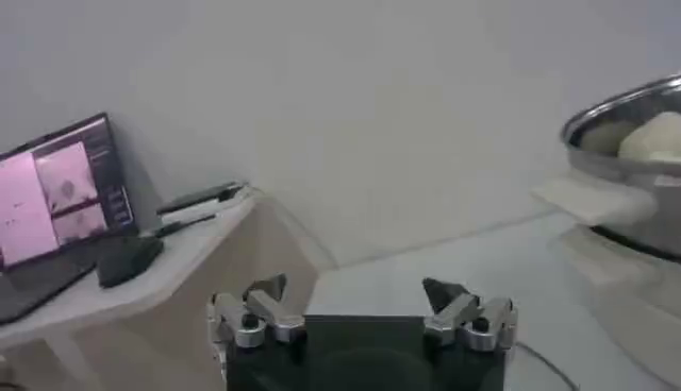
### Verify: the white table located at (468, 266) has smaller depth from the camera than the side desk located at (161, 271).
no

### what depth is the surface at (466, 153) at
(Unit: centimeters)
62.1 centimeters

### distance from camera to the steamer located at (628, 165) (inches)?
10.0 inches

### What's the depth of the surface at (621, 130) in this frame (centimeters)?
38.3 centimeters

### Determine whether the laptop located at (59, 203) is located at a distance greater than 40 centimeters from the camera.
yes

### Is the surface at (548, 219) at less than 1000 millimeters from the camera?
yes

